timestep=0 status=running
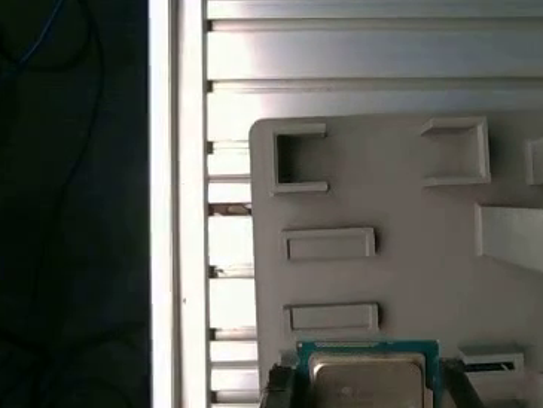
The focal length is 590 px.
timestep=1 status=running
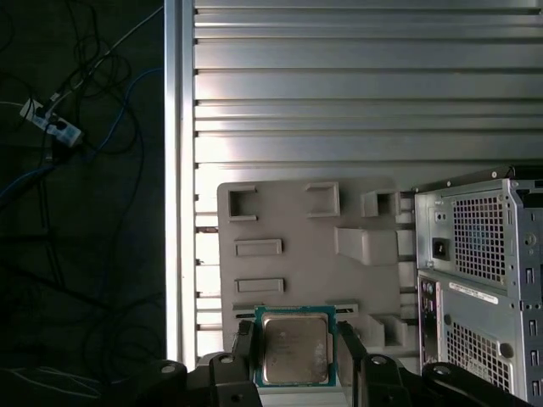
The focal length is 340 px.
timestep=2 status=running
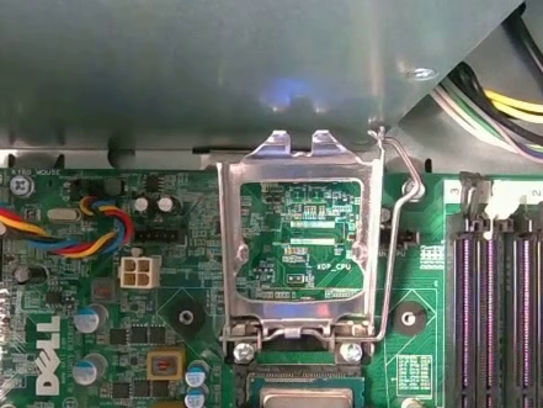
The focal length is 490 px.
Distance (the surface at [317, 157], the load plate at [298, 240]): 3.6 centimetres.
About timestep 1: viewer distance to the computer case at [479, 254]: 31.5 centimetres.
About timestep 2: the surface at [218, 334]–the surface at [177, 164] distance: 6.1 centimetres.
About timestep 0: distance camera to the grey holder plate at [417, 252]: 36.9 centimetres.
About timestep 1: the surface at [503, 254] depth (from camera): 28.0 centimetres.
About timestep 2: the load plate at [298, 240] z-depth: 16.4 centimetres.
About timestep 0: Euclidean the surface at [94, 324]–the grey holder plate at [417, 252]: 101.1 centimetres.
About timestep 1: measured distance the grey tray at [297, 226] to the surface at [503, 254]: 21.0 centimetres.
